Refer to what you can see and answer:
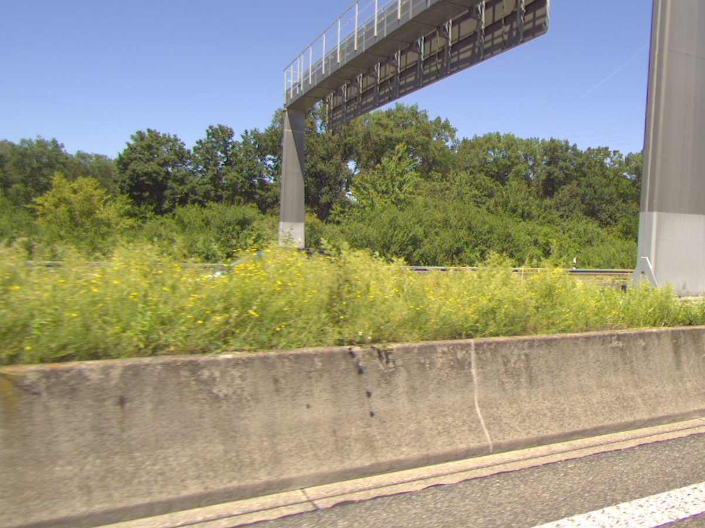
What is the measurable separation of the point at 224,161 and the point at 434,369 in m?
64.5

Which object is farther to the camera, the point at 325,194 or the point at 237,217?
the point at 325,194

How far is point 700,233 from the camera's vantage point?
7900 millimetres

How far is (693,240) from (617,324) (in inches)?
135

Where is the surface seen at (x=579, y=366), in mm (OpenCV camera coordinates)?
(2038, 883, 4995)

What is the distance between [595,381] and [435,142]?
74.4 metres

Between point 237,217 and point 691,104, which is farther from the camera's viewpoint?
point 237,217

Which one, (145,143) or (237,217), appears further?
(145,143)

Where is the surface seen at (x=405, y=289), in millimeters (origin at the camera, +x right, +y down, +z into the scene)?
(431, 195, 4624)

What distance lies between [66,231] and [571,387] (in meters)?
23.8

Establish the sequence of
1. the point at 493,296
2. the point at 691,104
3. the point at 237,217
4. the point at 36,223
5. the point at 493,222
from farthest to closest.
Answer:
the point at 493,222 → the point at 237,217 → the point at 36,223 → the point at 691,104 → the point at 493,296

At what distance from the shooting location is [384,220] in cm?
2952

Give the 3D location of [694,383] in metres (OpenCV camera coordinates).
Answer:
(3.43, 1.15, 5.47)

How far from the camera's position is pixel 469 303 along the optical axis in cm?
495

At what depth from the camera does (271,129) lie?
207 ft

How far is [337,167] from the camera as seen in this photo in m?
63.4

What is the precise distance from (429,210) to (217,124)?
4055cm

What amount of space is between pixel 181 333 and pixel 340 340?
3.58 feet

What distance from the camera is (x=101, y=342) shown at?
3.79m

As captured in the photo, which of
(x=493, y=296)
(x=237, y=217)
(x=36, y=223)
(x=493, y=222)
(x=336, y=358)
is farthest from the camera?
(x=493, y=222)

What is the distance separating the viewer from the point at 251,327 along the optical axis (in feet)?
14.3

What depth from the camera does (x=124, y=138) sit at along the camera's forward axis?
6198cm

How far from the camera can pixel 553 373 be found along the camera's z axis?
482 centimetres
